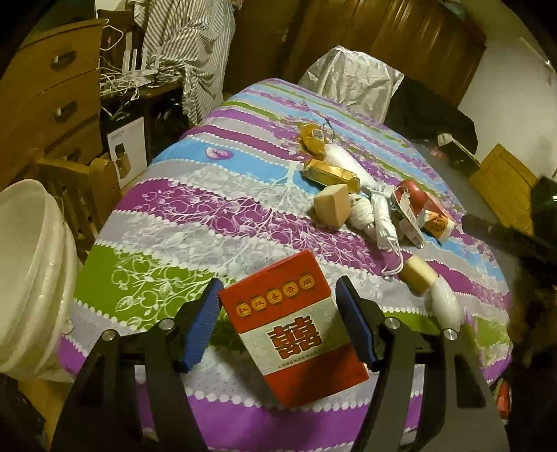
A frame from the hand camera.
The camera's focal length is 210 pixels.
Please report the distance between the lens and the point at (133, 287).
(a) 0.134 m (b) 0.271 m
a
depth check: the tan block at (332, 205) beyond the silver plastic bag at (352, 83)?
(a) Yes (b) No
b
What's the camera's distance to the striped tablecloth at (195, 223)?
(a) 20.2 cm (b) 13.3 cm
a
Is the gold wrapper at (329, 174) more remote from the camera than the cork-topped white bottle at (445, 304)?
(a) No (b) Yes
b
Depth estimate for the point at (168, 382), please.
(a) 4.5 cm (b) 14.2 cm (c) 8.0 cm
a
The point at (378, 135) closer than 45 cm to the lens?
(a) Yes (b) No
b
